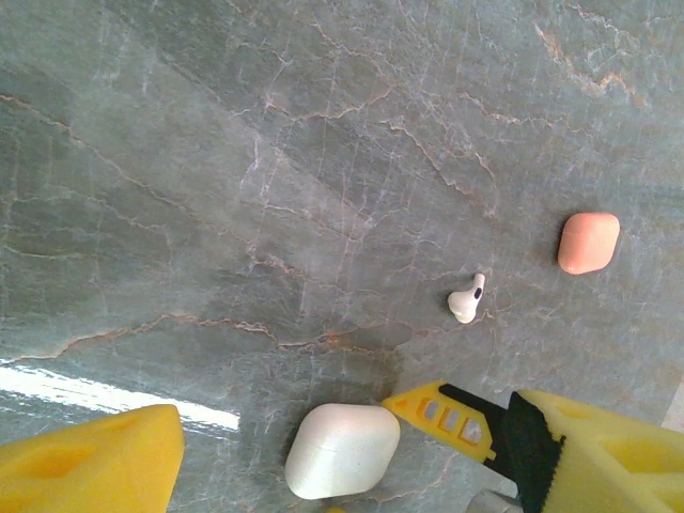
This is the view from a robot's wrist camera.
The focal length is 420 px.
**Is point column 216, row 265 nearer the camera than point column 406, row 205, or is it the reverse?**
point column 216, row 265

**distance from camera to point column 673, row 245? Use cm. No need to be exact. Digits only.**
48

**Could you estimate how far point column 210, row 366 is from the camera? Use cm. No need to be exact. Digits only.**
16

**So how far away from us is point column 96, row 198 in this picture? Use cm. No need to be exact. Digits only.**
12

